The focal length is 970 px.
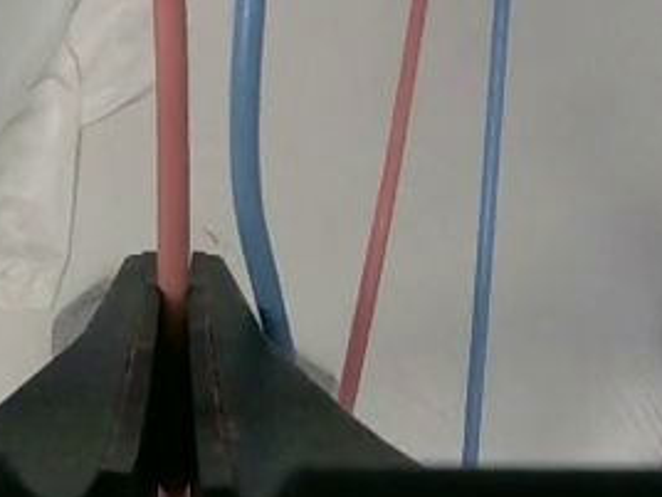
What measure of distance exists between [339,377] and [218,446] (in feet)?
1.406

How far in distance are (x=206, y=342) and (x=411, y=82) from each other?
0.429 metres

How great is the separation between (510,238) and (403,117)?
0.083m

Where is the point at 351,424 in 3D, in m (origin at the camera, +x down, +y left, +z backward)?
(0.015, -0.002, -0.088)

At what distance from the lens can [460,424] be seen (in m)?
0.488

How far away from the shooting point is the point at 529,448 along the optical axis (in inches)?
18.87

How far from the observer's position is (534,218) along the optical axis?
1.632 ft

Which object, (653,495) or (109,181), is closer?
(653,495)

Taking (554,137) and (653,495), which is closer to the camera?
(653,495)

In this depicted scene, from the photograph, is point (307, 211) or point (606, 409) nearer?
point (606, 409)

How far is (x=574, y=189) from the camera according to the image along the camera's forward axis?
0.496 meters

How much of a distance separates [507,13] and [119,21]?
0.228m

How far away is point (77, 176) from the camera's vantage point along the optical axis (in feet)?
1.840

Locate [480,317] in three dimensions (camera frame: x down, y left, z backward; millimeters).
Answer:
(33, -71, -493)

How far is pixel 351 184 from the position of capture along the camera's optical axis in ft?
1.711

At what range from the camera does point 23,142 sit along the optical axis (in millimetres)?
572

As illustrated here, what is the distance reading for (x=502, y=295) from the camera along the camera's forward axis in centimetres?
49.4

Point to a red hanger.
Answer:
(171, 58)
